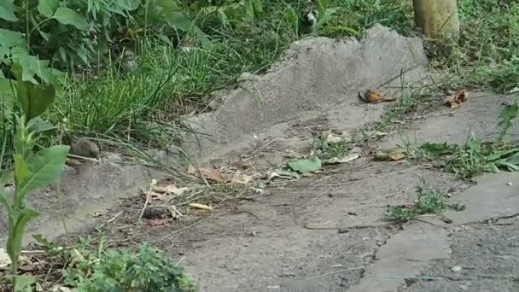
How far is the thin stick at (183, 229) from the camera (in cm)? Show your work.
Endpoints: (155, 241), (205, 218)
True size ≈ 22.4 cm
Apparent size = √((205 − 155)² + (241 − 218)²) = 55 px
Focal length ≈ 840 px
Depth = focal length × true size ÷ apparent size = 840 × 22.4 ÷ 55 = 342.1 cm
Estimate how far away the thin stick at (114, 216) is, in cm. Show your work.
Endpoints: (107, 222), (123, 210)
True size ≈ 8.6 cm
Apparent size = √((123 − 107)² + (222 − 210)²) = 20 px
Depth = focal length × true size ÷ apparent size = 840 × 8.6 ÷ 20 = 361.2 cm
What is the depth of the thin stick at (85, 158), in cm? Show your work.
Endpoints: (67, 158), (99, 160)
True size ≈ 14.5 cm
Apparent size = √((99 − 67)² + (160 − 158)²) = 32 px
Depth = focal length × true size ÷ apparent size = 840 × 14.5 ÷ 32 = 380.6 cm
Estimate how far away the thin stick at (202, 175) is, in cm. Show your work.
Endpoints: (195, 157), (209, 188)
True size ≈ 16.9 cm
Apparent size = √((209 − 195)² + (188 − 157)²) = 34 px
Depth = focal length × true size ÷ apparent size = 840 × 16.9 ÷ 34 = 417.5 cm
